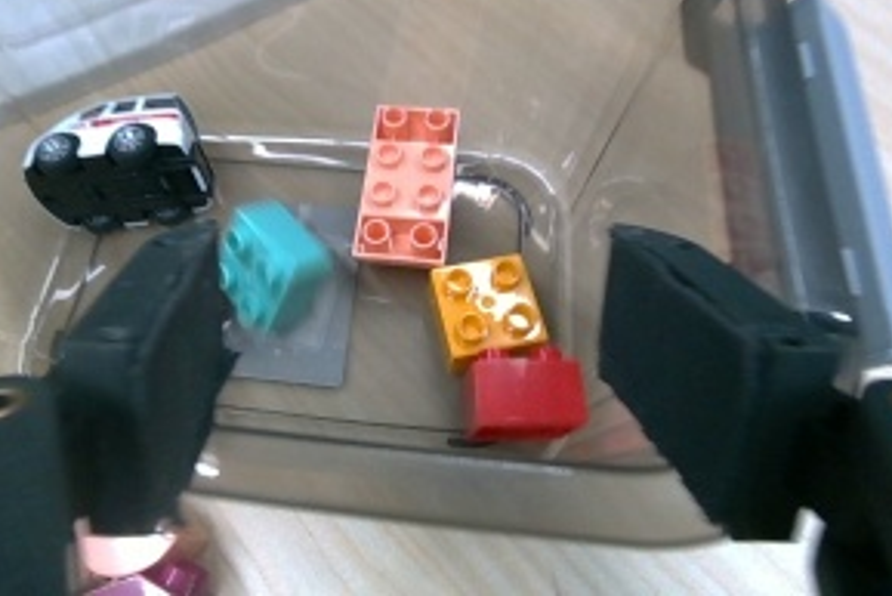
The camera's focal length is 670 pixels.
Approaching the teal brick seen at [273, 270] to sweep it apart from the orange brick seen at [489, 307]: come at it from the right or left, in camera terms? right
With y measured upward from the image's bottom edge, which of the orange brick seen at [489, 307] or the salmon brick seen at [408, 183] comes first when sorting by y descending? the salmon brick
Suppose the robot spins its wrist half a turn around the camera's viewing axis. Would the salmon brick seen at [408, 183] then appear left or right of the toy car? left
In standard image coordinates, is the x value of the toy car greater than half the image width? no
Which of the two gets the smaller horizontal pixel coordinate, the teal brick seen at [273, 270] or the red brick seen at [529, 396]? the teal brick
